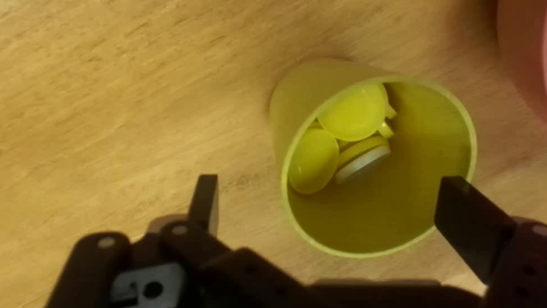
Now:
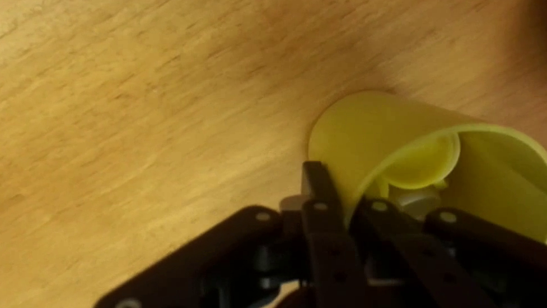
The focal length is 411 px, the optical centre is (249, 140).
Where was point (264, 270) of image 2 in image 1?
on the gripper
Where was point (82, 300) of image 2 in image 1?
[56, 254]
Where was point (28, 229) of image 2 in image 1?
[6, 183]
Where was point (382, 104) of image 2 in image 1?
[327, 69]
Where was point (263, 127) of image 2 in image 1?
[226, 93]
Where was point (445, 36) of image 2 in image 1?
[392, 13]
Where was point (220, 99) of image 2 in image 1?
[185, 65]
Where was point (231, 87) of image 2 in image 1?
[195, 54]
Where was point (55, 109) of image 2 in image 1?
[32, 69]
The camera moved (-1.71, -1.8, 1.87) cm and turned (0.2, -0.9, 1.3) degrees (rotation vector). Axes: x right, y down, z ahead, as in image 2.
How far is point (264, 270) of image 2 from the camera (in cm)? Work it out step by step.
Match in image 1: it moves with the camera, so can't triangulate
Depth ≈ 12.2 cm
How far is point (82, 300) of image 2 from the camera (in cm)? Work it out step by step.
Match in image 1: (56, 254)
Lens distortion: small
With the camera's turn undone = (56, 254) rotated by (-0.2, 0.9, -1.3) degrees = (66, 259)
Parallax in y = 259 - 300 = -41 px
Pixels from centre = 259 - 140 = 119 px
Depth = (focal length · move down - pixels from centre · move ahead) / parallax = (411 · (-1.8) - 119 · 1.87) / (-41) = (-739.8 - 222.53) / (-41) = -962.33 / (-41) = 23.5 cm
